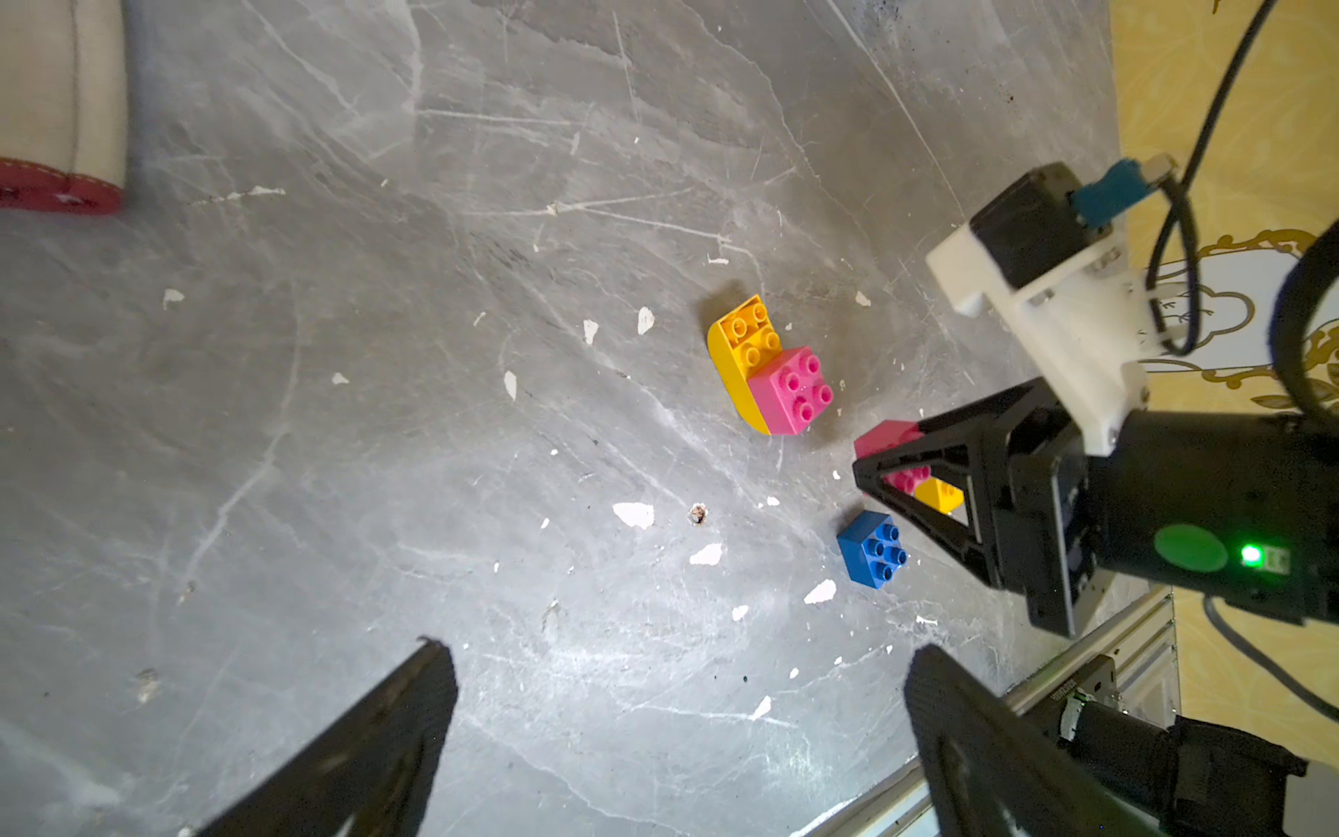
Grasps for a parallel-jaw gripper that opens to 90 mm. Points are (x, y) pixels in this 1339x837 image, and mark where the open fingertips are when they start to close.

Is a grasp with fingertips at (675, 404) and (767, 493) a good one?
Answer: No

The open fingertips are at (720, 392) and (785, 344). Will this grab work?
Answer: Yes

